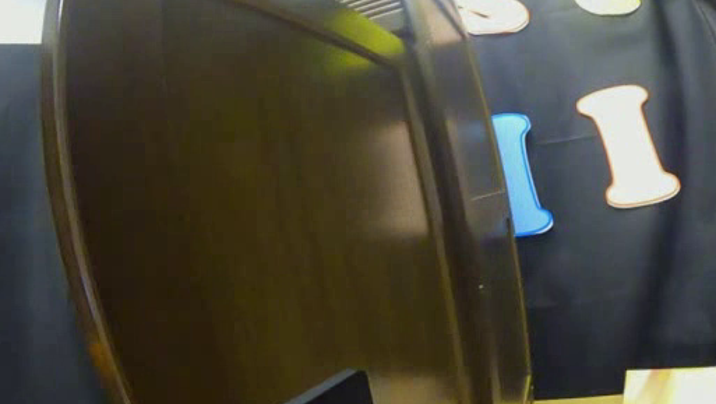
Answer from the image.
the spot at (609,352) range from camera (m) ... 0.814
the spot at (585,7) depth from viewpoint (m) ... 0.927
the spot at (667,203) depth estimate (m) ... 0.801
the spot at (706,330) depth (from camera) (m) ... 0.712
